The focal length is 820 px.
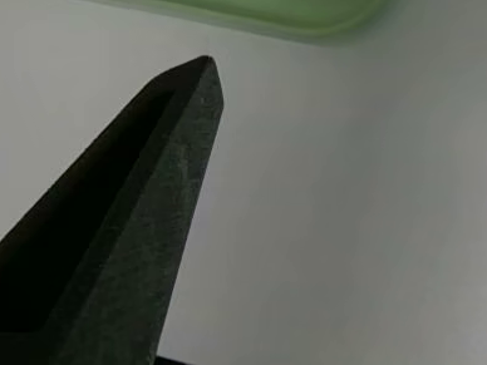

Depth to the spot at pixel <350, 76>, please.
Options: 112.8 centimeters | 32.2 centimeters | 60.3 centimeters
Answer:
32.2 centimeters
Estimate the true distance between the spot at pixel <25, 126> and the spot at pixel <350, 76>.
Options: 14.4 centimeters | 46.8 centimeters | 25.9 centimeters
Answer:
14.4 centimeters
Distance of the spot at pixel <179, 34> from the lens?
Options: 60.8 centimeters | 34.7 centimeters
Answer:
34.7 centimeters
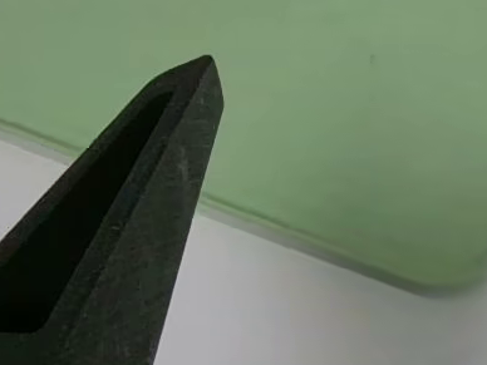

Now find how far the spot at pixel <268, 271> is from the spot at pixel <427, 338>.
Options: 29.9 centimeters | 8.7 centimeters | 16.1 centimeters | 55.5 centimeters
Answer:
8.7 centimeters
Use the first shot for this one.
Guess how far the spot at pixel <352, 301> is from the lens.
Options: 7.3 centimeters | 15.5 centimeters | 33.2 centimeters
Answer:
33.2 centimeters
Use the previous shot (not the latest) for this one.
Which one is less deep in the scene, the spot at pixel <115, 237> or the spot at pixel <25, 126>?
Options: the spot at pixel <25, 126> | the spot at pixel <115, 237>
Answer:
the spot at pixel <115, 237>
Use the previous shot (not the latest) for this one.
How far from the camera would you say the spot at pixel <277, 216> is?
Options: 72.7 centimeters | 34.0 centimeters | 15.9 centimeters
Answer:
34.0 centimeters
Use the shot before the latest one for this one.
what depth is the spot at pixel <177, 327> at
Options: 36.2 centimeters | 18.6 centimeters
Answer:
36.2 centimeters
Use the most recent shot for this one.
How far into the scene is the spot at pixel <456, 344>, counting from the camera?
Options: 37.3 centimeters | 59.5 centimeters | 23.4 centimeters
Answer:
37.3 centimeters
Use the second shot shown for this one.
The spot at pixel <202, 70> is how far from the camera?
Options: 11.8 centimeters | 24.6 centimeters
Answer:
11.8 centimeters
